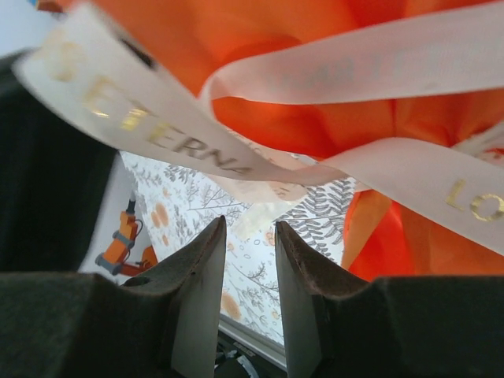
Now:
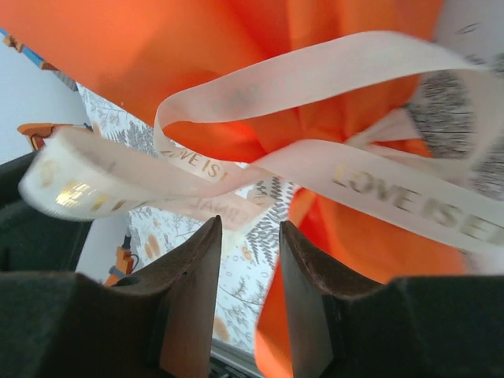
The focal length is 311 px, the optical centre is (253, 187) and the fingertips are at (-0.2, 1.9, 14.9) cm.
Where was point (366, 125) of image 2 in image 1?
[485, 127]
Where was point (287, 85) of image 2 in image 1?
[397, 66]
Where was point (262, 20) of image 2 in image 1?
out of view
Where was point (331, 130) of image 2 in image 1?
[436, 129]
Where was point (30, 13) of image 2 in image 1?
out of view
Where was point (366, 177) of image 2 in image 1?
[495, 201]
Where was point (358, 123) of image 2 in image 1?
[478, 124]
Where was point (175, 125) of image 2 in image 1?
[223, 101]
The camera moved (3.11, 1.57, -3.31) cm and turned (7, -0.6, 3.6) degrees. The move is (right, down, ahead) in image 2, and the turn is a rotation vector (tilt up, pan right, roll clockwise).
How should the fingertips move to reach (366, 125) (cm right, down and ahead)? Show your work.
In image 1: (485, 127)
Lens distortion: small
With the camera's turn undone = (485, 127) rotated by (-7, 0.6, -3.6) degrees = (483, 151)
Shift in x = 483 - 366 = 117 px
Pixels from centre = 483 - 253 = 230 px
Depth = (focal length * move right - pixels from centre * move ahead) / shift = (311 * 3.11 - 230 * (-3.31)) / 117 = (967.21 - (-761.3)) / 117 = 1728.51 / 117 = 14.8 cm
Right of the camera = (x - centre x) * depth / focal length = (366 - 253) * 14.8 / 311 = 5.4 cm
Down from the camera = (y - centre y) * depth / focal length = (125 - 187) * 14.8 / 311 = -3.0 cm
From the fingertips = (right, down, depth) - fingertips = (5.4, -3.0, 14.8) - (-0.2, 1.9, 14.9) = (5.6, -4.9, -0.1) cm
Is that point where the fingertips would close? no
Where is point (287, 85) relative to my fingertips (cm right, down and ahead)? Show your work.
In image 1: (397, 66)
Lens distortion: small
With the camera's turn undone = (397, 66) rotated by (-7, 0.6, -3.6) degrees = (389, 99)
Shift in x = 389 - 287 = 102 px
Pixels from centre = 389 - 253 = 136 px
Depth = (focal length * move right - pixels from centre * move ahead) / shift = (311 * 3.11 - 136 * (-3.31)) / 102 = (967.21 - (-450.16)) / 102 = 1417.37 / 102 = 13.9 cm
Right of the camera = (x - centre x) * depth / focal length = (287 - 253) * 13.9 / 311 = 1.5 cm
Down from the camera = (y - centre y) * depth / focal length = (85 - 187) * 13.9 / 311 = -4.6 cm
From the fingertips = (right, down, depth) - fingertips = (1.5, -4.6, 13.9) - (-0.2, 1.9, 14.9) = (1.7, -6.5, -1.0) cm
Is that point where the fingertips would close? no
